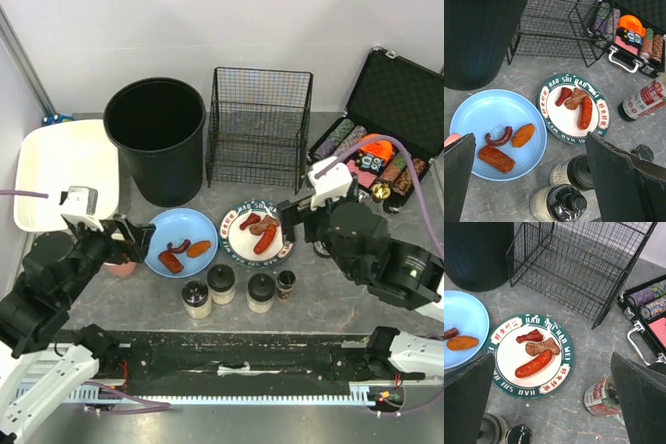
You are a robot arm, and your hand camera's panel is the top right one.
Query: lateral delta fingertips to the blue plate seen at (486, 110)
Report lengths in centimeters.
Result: That's 10.1 cm left.
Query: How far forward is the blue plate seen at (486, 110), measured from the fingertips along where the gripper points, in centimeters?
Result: That'd be 21.1 cm.
